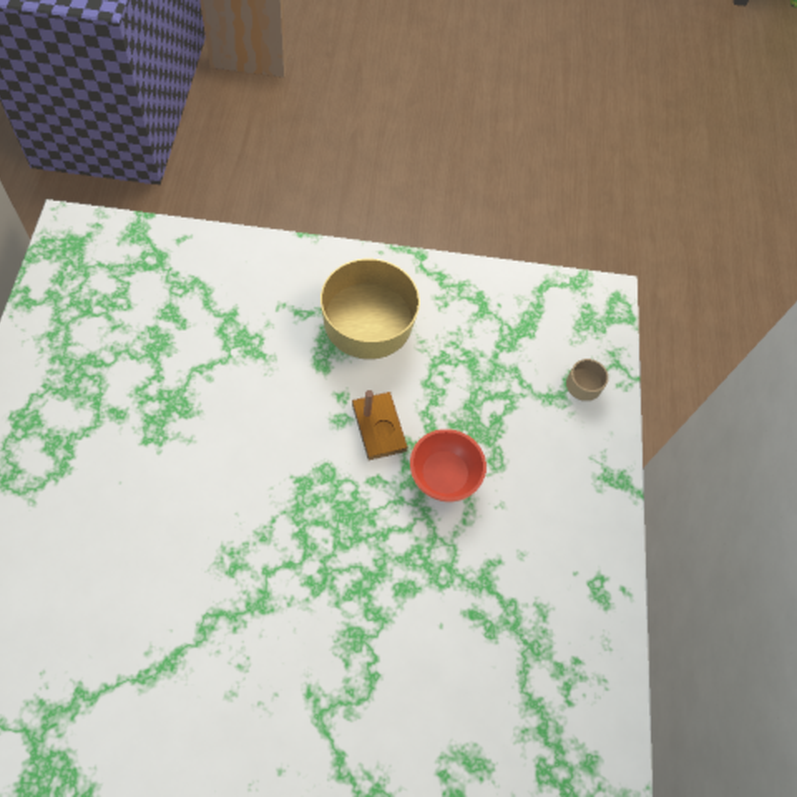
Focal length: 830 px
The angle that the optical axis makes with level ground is 63°.
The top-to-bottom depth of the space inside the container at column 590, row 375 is 19 mm.
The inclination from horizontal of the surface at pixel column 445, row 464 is 0°.
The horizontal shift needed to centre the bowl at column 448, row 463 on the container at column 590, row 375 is 203 mm.
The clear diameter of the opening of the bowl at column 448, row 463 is 74 mm.
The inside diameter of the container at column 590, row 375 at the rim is 38 mm.
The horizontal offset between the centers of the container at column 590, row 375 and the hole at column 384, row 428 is 243 mm.
